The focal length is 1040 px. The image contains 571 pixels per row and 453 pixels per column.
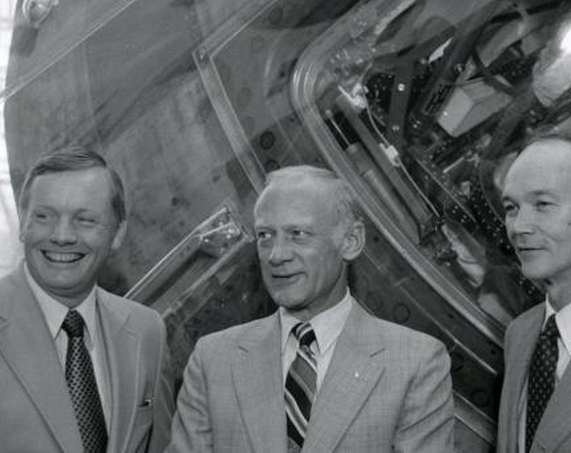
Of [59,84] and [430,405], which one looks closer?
[430,405]

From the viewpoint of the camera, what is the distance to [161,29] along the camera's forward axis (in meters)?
2.03

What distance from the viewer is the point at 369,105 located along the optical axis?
77.4 inches

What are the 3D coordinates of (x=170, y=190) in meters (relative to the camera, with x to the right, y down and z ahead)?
(-0.22, -0.07, 2.02)

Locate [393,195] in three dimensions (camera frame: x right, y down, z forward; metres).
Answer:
(0.20, -0.06, 1.96)

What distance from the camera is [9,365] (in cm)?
176

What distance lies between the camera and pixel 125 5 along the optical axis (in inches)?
81.6

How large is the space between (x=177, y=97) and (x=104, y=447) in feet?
2.20

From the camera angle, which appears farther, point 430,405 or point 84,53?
point 84,53

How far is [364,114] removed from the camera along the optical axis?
197 cm

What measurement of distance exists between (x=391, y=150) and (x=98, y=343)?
2.11 feet

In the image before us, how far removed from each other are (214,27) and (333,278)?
1.81 feet

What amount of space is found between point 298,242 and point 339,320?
0.54 feet

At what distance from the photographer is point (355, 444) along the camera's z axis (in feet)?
5.71

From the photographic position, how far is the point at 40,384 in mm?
1765

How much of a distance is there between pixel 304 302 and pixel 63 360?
439 mm

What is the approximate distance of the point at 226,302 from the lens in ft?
6.70

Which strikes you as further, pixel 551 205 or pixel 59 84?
pixel 59 84

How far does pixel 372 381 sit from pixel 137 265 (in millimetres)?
573

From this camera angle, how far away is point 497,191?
6.32 feet

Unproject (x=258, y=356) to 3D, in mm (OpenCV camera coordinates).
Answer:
(-47, 227, 1823)
